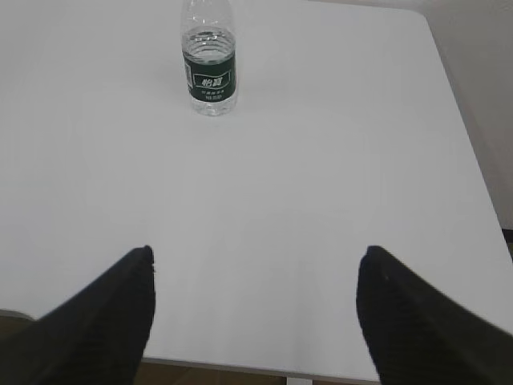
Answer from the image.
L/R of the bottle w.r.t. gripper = left
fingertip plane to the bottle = 33.6 centimetres
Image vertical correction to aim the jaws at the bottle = up
